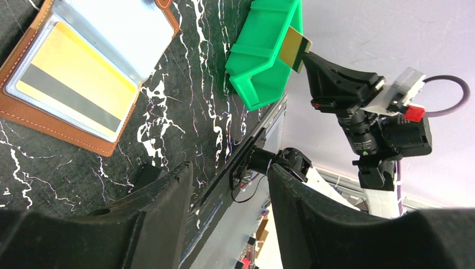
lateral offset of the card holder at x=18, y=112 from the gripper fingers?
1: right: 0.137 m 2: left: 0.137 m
2: left: 0.137 m

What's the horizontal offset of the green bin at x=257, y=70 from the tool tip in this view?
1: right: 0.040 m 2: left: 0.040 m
1: right: 0.040 m

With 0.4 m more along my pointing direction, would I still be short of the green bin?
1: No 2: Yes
1: No

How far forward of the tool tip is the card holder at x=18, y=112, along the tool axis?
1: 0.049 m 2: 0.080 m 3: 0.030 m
3: 0.030 m

